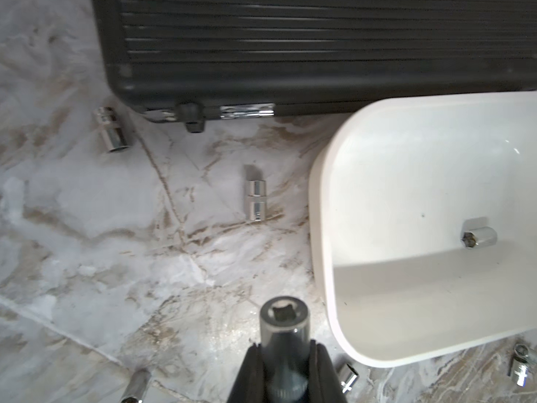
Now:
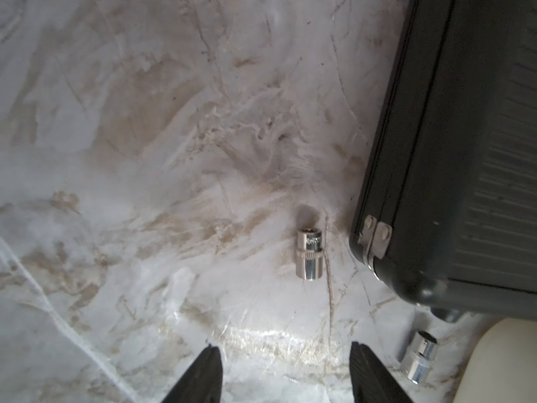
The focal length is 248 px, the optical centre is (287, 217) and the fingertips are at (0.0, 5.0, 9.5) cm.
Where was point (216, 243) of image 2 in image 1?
[31, 148]
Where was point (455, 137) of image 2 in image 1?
out of view
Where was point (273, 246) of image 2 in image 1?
[86, 138]
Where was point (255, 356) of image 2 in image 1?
[110, 242]
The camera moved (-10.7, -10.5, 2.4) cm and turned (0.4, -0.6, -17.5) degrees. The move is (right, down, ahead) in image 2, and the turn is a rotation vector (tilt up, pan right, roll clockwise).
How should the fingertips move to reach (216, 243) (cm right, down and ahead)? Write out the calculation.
Same point in image 1: (31, 148)
Lens distortion: small
With the camera's turn undone = (31, 148) rotated by (-0.4, 0.6, 17.5) degrees = (69, 78)
Disparity in y = 78 - 243 = -165 px
Pixels from centre = 78 - 217 = -139 px
Depth = (focal length · move down - pixels from centre · move ahead) / disparity = (248 · (-10.5) - (-139) · 2.4) / (-165) = (-2604 - (-333.6)) / (-165) = -2270.4 / (-165) = 13.8 cm
Right of the camera ≈ -3.9 cm
Down from the camera ≈ 1.3 cm
From the fingertips = (right, down, depth) - fingertips = (-3.9, 1.3, 13.8) - (0.0, 5.0, 9.5) = (-3.9, -3.7, 4.3) cm
Would closing now pinch that exact spot? no
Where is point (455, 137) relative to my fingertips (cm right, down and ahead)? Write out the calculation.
Same point in image 1: out of view, so can't triangulate
Depth by eye ≈ 8.5 cm
Right of the camera ≈ 5.8 cm
Down from the camera ≈ -2.6 cm
From the fingertips = (right, down, depth) - fingertips = (5.8, -2.6, 8.5) - (0.0, 5.0, 9.5) = (5.8, -7.6, -1.0) cm
Would closing now pinch that exact spot? no
